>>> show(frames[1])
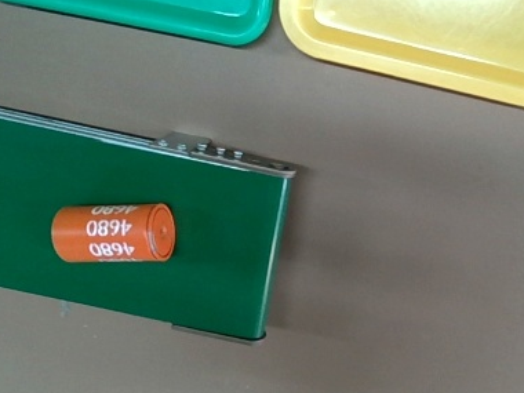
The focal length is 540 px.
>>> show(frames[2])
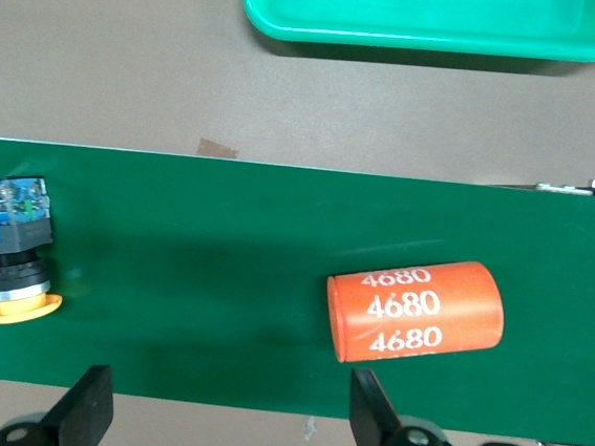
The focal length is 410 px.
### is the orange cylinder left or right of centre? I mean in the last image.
right

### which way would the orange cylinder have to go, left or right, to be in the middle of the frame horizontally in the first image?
right

